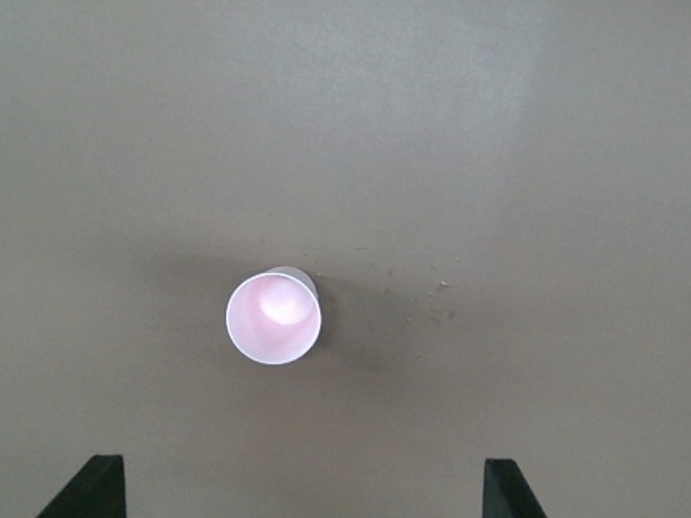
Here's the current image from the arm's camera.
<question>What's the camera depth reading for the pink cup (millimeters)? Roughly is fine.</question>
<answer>569</answer>
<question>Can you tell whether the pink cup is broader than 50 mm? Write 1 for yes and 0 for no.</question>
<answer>1</answer>
